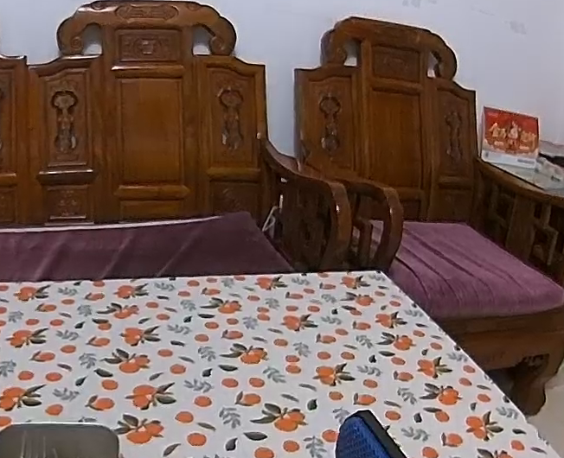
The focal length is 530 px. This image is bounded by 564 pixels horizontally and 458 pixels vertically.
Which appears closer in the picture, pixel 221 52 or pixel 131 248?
pixel 131 248

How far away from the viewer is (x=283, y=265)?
1.29m

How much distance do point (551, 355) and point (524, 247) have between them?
34.8 centimetres

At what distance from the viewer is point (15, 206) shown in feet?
4.49

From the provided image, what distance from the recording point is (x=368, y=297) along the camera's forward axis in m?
0.95

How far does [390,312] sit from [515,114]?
133.6 cm

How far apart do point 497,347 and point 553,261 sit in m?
0.37

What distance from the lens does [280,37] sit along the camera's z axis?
1605mm

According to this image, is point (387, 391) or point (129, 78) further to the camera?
point (129, 78)

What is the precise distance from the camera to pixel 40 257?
1188mm

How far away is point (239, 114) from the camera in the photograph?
156.8 centimetres

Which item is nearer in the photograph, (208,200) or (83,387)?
(83,387)

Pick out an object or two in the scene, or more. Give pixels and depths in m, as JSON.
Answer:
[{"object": "armchair", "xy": [429, 202], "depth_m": 1.796}, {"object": "orange-print tablecloth", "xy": [256, 418], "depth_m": 0.602}]

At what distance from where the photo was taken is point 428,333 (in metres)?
0.85

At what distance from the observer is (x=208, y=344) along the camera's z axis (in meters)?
0.74

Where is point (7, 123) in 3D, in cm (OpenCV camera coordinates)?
(-76.2, -31.8, 134.7)

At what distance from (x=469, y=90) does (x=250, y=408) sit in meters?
1.59

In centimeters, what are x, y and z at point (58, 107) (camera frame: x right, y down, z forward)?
(-61.9, -35.8, 139.4)
